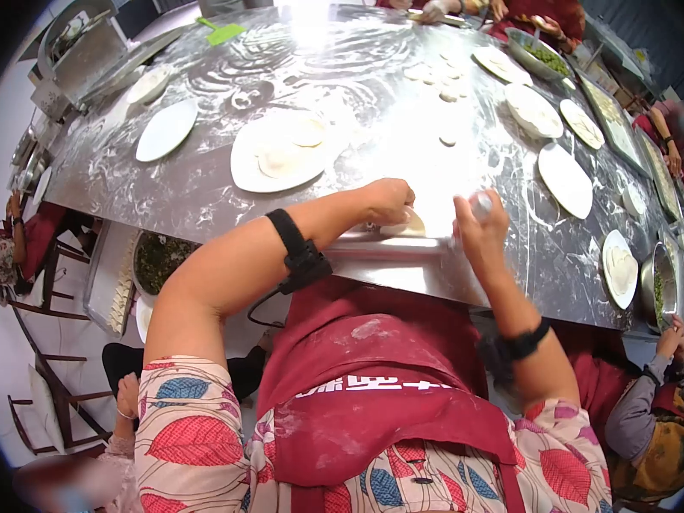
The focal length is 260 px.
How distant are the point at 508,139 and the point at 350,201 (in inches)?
17.61

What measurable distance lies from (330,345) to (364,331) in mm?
56

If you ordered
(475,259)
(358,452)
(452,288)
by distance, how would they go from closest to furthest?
(358,452)
(475,259)
(452,288)

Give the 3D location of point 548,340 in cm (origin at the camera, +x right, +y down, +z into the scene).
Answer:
(27.8, 11.2, 25.9)

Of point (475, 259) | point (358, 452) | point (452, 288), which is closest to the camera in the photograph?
point (358, 452)

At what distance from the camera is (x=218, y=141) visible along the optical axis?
1.497ft

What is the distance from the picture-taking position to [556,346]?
0.823 feet

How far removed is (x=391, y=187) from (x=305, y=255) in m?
0.14

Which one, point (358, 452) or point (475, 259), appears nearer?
point (358, 452)

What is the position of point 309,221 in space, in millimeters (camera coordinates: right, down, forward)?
(-33, -35, 262)

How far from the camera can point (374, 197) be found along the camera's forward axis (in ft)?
0.99

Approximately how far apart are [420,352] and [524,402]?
0.18 meters

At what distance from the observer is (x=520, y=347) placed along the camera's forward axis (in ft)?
0.90

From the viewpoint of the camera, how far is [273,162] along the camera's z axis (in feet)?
1.39

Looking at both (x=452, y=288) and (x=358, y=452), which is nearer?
(x=358, y=452)

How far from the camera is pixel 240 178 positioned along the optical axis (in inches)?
16.59

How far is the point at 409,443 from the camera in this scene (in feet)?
0.61

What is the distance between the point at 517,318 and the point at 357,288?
26.1 cm

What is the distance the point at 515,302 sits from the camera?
10.95 inches

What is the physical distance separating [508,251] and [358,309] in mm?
289

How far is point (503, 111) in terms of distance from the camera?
482mm

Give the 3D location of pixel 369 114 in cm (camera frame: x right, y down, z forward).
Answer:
(5.3, -28.7, 46.9)
